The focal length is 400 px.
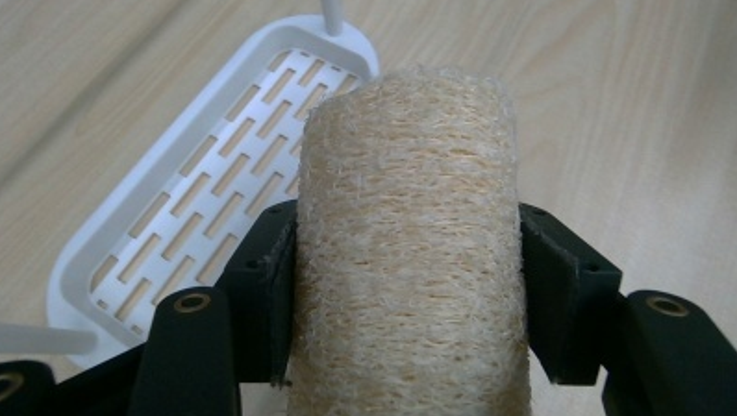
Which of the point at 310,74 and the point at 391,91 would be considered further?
the point at 310,74

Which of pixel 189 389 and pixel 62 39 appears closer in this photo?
pixel 189 389

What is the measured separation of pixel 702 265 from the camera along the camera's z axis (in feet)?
0.51

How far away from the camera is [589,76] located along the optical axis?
0.19 m

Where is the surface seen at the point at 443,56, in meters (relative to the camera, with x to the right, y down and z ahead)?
(0.036, -0.073, 0.192)

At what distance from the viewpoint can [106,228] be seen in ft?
0.50

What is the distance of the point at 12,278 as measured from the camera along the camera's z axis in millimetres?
159

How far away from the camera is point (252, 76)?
0.18 m

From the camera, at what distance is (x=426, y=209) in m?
0.06

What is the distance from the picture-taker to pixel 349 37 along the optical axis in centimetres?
17.7

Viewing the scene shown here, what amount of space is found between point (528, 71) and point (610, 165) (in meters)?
0.06

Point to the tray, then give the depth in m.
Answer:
(204, 185), 0.169 m

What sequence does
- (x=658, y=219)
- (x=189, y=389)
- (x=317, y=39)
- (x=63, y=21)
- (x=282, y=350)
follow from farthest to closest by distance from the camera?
(x=63, y=21)
(x=317, y=39)
(x=658, y=219)
(x=282, y=350)
(x=189, y=389)

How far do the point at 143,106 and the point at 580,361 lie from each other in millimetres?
199

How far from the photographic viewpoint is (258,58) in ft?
0.60

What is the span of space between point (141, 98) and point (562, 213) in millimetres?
195

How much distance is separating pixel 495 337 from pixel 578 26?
19.6 cm

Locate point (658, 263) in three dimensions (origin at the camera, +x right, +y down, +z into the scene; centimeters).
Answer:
(11.2, 2.2, 15.5)
